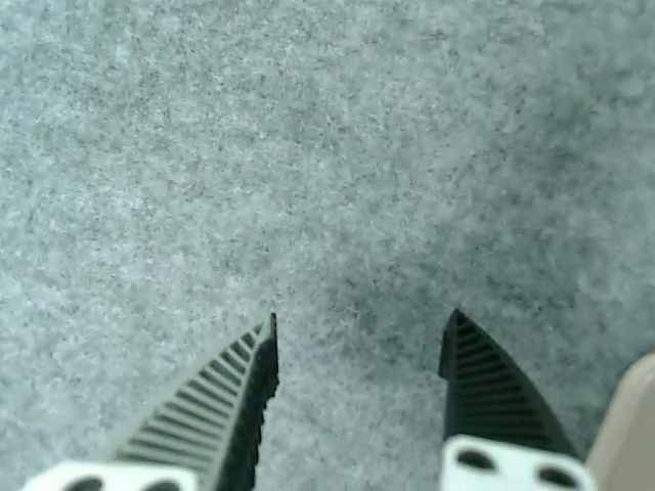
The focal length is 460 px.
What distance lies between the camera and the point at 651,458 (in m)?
0.13

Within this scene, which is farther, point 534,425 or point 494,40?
point 494,40

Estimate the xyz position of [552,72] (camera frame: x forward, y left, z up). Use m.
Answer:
(0.126, -0.063, 0.045)

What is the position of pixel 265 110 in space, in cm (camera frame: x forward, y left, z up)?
(13.1, 1.5, 3.6)

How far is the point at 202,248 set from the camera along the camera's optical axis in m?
0.13

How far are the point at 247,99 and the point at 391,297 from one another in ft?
0.23

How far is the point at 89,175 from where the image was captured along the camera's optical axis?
13.5cm

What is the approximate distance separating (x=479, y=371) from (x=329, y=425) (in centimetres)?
5.2

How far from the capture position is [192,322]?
0.13 m

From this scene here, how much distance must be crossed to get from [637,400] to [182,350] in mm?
124

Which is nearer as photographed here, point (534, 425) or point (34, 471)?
point (534, 425)

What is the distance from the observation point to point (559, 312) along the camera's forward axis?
12.7cm

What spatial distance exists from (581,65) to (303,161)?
0.08 m

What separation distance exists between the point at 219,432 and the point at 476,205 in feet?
0.29

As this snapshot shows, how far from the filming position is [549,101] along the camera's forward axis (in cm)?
12.6

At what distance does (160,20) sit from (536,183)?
11.4 centimetres

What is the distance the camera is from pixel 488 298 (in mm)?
128

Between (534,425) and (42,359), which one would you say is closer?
(534,425)

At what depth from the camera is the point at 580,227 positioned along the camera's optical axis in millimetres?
126

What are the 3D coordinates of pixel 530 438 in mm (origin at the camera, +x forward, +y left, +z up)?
(78, -36, -33)

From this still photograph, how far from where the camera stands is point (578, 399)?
0.13m
